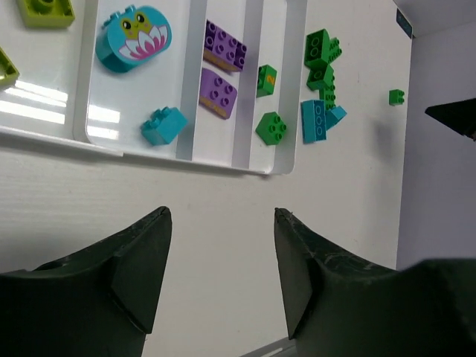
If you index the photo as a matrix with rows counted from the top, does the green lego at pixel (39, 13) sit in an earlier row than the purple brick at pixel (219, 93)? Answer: Yes
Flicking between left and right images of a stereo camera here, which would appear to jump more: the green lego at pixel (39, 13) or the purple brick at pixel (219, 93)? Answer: The green lego
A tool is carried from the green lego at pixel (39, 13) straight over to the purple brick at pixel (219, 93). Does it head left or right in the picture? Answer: Right
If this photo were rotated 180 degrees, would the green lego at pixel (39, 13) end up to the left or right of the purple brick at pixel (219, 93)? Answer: Right
